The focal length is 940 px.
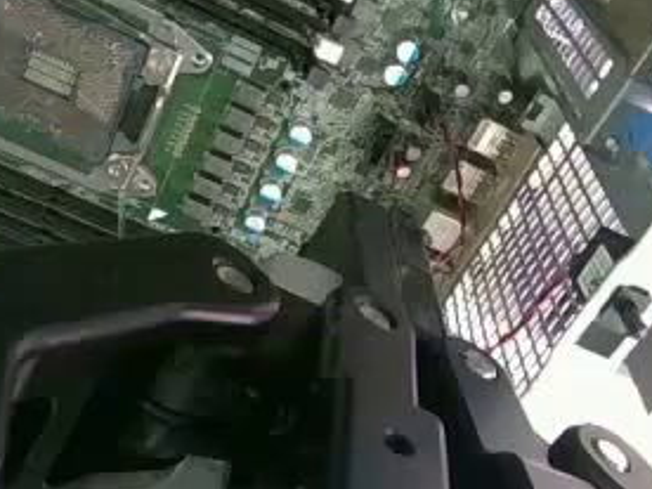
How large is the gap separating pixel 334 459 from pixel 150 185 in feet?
0.965

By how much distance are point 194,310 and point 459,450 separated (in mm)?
35

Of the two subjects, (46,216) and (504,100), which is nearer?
(504,100)

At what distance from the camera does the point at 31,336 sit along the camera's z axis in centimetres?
8.5

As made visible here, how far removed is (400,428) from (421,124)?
26.7 centimetres

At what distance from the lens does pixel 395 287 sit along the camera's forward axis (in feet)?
0.438

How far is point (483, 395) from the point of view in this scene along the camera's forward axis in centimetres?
11.7

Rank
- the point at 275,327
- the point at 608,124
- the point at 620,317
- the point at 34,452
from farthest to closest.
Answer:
the point at 608,124, the point at 620,317, the point at 275,327, the point at 34,452

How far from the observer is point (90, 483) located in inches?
3.97

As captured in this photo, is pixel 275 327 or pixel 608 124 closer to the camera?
pixel 275 327

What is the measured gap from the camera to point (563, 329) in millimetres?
224

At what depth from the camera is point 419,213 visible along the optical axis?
35.0 cm

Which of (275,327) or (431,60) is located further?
(431,60)

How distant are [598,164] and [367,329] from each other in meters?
0.177

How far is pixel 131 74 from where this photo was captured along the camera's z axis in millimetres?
343

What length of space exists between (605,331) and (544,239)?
0.069 metres

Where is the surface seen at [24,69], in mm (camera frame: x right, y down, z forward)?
(-110, -64, 343)

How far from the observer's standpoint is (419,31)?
13.28 inches

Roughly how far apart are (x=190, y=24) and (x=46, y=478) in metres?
0.261

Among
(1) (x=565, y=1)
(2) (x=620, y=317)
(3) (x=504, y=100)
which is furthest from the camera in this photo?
(3) (x=504, y=100)

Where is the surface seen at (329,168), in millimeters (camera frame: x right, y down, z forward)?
(1, -29, 364)

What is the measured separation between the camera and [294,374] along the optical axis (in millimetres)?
112

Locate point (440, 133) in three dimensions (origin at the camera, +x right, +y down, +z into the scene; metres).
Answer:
(0.043, -0.041, 0.354)
